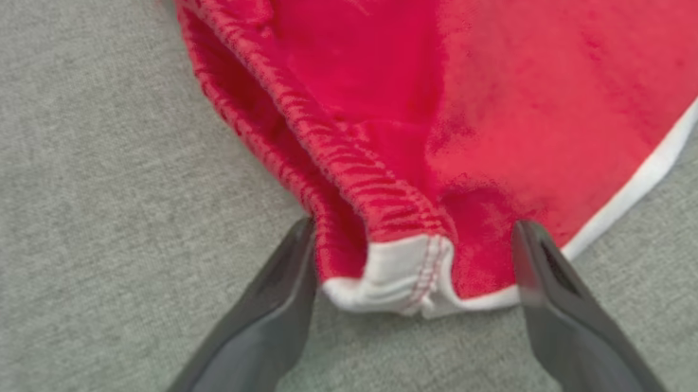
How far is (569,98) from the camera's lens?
0.12 metres

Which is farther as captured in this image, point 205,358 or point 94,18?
point 94,18

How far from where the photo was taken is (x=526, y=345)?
0.329 ft

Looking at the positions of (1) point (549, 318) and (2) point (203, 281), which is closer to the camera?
(1) point (549, 318)

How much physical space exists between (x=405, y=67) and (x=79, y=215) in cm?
8.8

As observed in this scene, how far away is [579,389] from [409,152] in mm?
60

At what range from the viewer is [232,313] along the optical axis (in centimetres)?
8.0

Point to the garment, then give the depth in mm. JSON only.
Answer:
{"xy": [462, 73], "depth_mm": 106}

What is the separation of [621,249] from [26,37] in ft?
0.62

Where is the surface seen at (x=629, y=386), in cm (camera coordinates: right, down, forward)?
(4.0, 2.7, 6.1)

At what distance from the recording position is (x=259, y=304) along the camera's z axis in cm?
8.1

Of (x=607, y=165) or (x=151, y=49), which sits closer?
(x=607, y=165)

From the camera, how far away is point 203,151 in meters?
0.13

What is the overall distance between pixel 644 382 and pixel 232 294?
0.273ft

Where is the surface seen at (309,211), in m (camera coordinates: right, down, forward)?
(-0.009, 0.004, 0.106)

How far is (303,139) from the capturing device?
9.9 cm

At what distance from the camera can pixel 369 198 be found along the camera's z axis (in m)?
0.09

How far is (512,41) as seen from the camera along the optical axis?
119 mm
